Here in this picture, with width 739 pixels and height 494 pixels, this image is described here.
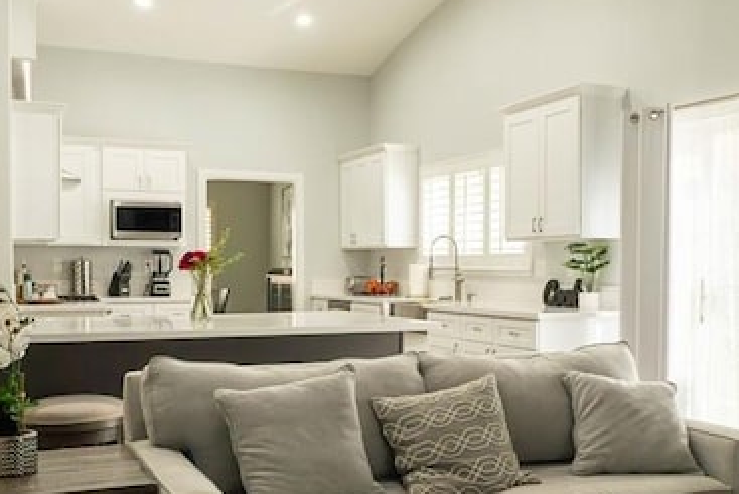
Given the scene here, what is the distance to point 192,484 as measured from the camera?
93.1 inches

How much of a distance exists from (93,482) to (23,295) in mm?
5030

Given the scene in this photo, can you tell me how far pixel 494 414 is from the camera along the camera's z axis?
3.04 meters

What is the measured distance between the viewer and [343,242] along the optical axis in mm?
8865

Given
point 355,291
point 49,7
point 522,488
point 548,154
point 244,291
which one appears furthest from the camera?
point 244,291

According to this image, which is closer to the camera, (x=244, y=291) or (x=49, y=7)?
(x=49, y=7)

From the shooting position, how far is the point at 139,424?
3.06 m

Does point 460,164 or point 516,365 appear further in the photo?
point 460,164

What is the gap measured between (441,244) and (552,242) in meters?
1.66

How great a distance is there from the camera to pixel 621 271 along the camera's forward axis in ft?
17.9

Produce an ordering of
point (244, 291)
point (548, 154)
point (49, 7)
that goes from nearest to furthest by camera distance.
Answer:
point (548, 154)
point (49, 7)
point (244, 291)

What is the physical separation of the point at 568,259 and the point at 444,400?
10.8 ft

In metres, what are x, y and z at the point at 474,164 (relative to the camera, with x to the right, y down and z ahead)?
(0.86, -0.67, 7.24)

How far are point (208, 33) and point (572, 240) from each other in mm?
3826

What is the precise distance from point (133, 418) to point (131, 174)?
5.00 m

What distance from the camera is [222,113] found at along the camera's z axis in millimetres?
8444

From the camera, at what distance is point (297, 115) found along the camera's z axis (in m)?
8.76

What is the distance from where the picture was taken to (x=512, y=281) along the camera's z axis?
6.76 metres

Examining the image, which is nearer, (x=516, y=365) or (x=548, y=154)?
(x=516, y=365)

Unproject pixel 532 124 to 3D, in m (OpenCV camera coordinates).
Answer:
(1.10, -0.83, 5.97)

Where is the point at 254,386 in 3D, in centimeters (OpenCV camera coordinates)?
(-38, 46, 294)

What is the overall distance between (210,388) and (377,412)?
0.58m

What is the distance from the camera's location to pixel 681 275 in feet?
16.7
